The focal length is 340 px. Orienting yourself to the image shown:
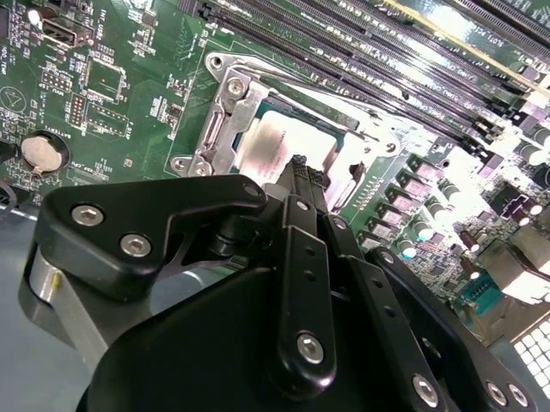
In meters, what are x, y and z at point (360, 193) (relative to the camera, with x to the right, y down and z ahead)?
(0.048, -0.006, 0.187)

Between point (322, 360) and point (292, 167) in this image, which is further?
point (292, 167)

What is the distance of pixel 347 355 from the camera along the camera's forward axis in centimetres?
7.4

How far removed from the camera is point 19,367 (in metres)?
0.24

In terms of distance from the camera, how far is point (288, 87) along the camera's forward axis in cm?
15.7

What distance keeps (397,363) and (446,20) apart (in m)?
0.14

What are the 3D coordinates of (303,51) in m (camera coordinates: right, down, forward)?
(0.013, -0.067, 0.148)

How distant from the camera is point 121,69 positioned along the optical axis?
0.512ft

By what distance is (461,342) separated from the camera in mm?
90

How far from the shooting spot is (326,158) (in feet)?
0.55

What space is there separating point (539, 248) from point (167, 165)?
0.20m

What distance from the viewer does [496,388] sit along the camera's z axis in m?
0.08

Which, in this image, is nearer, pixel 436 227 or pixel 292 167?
pixel 292 167

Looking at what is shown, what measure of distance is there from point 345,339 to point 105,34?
0.16 meters

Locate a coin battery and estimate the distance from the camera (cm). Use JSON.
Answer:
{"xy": [43, 152], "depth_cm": 17.2}

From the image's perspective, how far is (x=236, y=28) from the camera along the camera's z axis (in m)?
0.14

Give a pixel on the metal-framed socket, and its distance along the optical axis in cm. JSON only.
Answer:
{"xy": [228, 119], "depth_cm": 16.2}

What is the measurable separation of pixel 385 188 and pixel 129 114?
138 millimetres

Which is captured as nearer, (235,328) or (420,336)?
(235,328)

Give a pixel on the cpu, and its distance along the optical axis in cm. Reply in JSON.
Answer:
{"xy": [275, 142], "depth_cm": 16.3}
